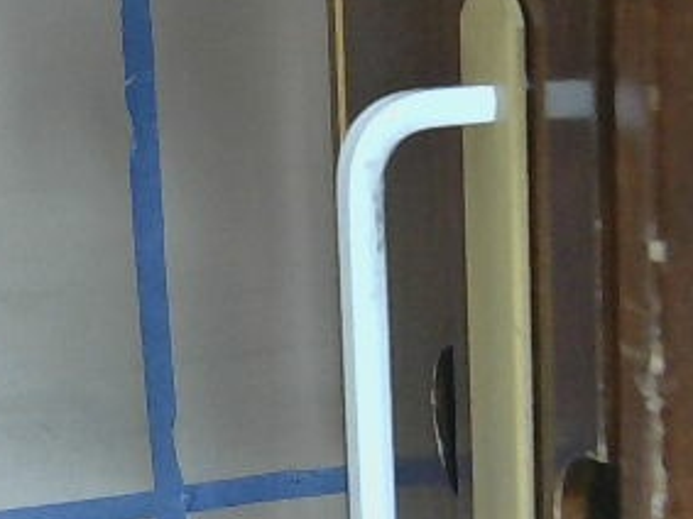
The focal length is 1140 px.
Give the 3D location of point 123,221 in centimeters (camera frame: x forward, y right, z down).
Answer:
(37.4, -7.4, -1.3)

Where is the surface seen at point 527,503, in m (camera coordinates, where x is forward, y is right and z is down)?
(0.229, 0.035, 0.047)

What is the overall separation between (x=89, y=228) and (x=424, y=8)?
0.150 meters

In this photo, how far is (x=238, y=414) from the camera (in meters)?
0.396

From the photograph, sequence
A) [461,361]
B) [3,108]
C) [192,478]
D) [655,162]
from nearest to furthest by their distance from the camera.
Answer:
[655,162]
[461,361]
[3,108]
[192,478]

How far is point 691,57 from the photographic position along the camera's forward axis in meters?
0.180

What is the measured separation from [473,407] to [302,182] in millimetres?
158

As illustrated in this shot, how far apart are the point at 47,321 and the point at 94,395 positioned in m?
0.030

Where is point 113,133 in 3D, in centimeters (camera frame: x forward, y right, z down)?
(36.9, -7.7, -4.2)

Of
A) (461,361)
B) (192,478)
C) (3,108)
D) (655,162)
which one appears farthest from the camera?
(192,478)

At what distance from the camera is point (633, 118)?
184 millimetres

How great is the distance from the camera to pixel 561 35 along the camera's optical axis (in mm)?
202

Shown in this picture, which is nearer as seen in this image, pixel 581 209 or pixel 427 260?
pixel 581 209

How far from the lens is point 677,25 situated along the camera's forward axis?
0.179 meters

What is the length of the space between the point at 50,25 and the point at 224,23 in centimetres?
5.7

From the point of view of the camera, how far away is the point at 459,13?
0.250m

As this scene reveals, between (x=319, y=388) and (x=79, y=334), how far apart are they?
8.6 centimetres

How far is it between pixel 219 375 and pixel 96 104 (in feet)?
0.336

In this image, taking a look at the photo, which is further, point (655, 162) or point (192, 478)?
point (192, 478)

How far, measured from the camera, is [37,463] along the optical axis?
14.98 inches

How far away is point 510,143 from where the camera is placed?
22.0cm

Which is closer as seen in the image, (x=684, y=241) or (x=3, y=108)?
(x=684, y=241)

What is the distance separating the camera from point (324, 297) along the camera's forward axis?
15.59 inches
